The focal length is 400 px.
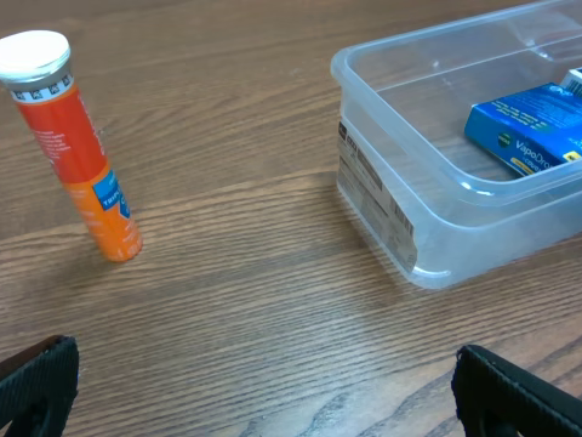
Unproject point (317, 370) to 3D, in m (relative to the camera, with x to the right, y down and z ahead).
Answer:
(0.014, 0.082, 0.212)

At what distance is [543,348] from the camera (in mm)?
225

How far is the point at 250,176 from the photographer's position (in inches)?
12.10

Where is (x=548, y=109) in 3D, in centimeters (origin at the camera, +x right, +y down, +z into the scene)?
(19.4, -8.2, 30.8)

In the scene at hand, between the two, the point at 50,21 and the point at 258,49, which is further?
the point at 50,21

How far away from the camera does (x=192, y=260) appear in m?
0.256

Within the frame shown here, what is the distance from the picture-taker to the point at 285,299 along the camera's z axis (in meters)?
0.239

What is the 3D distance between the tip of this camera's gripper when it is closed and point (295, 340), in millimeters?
133

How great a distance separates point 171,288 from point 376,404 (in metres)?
0.135

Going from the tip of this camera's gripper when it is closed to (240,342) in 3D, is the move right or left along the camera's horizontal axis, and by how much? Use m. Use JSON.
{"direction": "left", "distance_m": 0.021}

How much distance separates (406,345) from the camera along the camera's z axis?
0.224 m

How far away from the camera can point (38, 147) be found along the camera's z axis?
32.6 cm

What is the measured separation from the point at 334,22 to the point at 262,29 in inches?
3.47

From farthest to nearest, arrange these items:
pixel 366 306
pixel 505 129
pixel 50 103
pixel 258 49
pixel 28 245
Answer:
1. pixel 258 49
2. pixel 505 129
3. pixel 28 245
4. pixel 366 306
5. pixel 50 103

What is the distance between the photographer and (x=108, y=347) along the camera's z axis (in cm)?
21.5

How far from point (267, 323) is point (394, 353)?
0.073 meters

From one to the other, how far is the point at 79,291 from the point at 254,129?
7.60 inches

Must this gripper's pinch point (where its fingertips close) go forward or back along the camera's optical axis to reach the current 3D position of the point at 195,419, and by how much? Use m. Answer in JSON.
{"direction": "forward", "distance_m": 0.099}

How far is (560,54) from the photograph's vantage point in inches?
12.96

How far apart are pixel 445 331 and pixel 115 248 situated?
204 millimetres

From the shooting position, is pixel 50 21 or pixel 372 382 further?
pixel 50 21

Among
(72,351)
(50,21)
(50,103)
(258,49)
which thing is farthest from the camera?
(50,21)

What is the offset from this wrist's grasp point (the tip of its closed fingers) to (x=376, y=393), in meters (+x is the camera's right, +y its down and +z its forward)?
(0.051, 0.057, 0.111)

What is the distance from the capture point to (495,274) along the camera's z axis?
0.838 ft

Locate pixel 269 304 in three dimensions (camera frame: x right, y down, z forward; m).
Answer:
(-0.013, 0.051, 0.237)

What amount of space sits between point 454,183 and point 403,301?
94 mm
